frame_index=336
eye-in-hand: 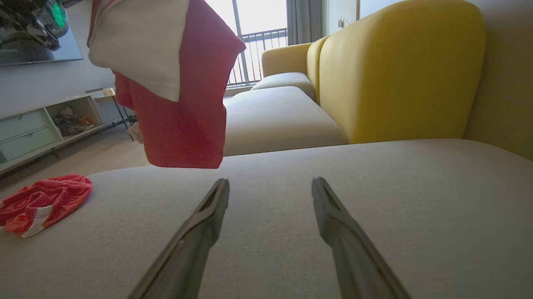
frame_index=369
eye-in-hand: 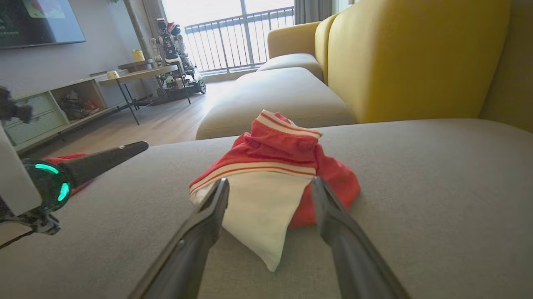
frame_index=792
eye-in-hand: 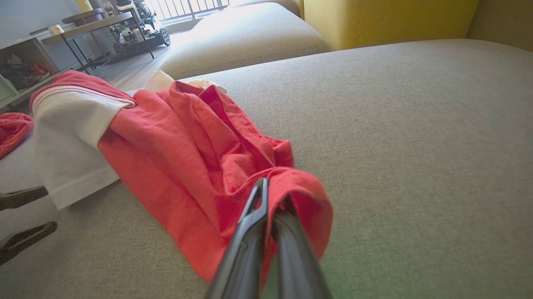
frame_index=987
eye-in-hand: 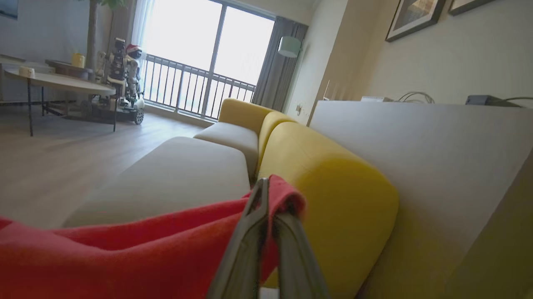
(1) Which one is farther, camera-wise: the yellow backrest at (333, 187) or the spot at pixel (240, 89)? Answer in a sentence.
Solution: Of the yellow backrest at (333, 187) and the spot at pixel (240, 89), the one sitting further away is the spot at pixel (240, 89).
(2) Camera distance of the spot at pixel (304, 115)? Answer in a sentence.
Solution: In camera coordinates, the spot at pixel (304, 115) has a depth of 1783 mm.
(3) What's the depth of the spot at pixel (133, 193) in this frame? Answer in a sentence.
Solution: The range from the camera to the spot at pixel (133, 193) is 674 mm.
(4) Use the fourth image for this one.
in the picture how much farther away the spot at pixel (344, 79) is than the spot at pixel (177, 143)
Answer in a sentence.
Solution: From the camera, the spot at pixel (344, 79) is more distant than the spot at pixel (177, 143) by 282 mm.
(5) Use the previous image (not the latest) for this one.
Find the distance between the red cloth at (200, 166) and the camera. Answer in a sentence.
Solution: The red cloth at (200, 166) appears at a camera distance of 142 mm.
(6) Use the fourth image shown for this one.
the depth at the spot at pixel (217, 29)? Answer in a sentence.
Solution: Looking through the camera, the spot at pixel (217, 29) is about 3180 mm away.
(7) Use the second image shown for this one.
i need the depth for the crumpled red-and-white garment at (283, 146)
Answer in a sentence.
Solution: Judging by eye, the crumpled red-and-white garment at (283, 146) is 244 mm from the camera.
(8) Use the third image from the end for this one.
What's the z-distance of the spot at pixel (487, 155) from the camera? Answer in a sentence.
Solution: The distance from the camera to the spot at pixel (487, 155) comes out to 272 mm.
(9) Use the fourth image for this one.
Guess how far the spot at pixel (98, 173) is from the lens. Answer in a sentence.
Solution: Looking through the camera, the spot at pixel (98, 173) is about 1346 mm away.
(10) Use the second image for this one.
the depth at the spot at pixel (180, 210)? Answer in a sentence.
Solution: Along the camera's viewing axis, the spot at pixel (180, 210) is 279 mm out.
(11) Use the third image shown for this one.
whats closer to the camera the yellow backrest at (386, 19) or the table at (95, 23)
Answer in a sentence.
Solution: When the yellow backrest at (386, 19) and the table at (95, 23) are compared by distance to the camera, the closer is the yellow backrest.
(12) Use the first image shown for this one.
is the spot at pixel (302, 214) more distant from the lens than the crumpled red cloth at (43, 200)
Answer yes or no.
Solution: No
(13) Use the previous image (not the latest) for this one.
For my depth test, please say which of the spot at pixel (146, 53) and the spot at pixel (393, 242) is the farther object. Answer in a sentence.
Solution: Checking the spot at pixel (146, 53) against the spot at pixel (393, 242), the farther from the camera turns out to be the spot at pixel (146, 53).
